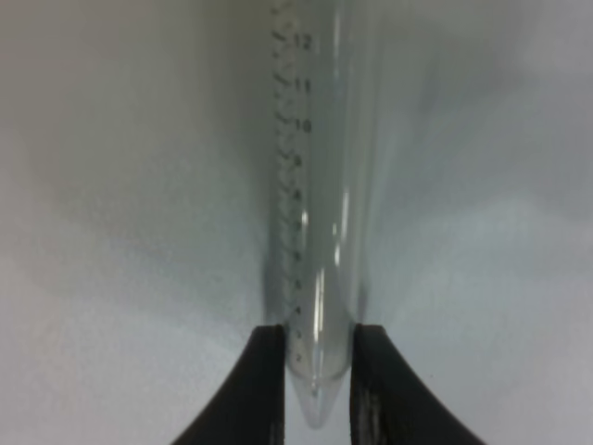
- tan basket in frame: No
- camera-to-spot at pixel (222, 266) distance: 4.9 inches
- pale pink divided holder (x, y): Not in the image
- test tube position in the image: (320, 185)
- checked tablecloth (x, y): Checked tablecloth not found
